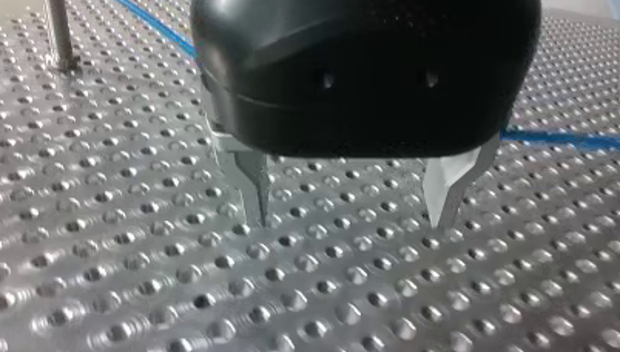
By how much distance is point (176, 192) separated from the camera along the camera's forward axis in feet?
0.684

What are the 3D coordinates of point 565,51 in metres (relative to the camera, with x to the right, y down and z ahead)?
(0.261, -0.127, 0.484)

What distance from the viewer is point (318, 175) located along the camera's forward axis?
236 mm

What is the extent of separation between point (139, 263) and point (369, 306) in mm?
86

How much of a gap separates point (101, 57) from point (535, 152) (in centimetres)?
28.5

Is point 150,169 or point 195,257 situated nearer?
point 195,257

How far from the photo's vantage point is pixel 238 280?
172mm

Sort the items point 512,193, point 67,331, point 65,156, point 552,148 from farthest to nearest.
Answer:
point 552,148 > point 512,193 > point 65,156 > point 67,331

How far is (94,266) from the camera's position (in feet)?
0.551

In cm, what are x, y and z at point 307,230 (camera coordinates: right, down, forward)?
(-0.1, 2.4, 20.1)

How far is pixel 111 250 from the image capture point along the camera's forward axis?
0.175 meters

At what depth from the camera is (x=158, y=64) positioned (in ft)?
1.043

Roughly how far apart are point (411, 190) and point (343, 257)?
0.213ft

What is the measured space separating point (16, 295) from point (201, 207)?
74mm

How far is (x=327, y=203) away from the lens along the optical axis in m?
0.218

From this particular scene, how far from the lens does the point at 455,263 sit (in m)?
0.198

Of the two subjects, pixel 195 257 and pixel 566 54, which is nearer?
pixel 195 257

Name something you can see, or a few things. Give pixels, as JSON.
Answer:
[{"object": "thin blue cable", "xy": [574, 136]}]
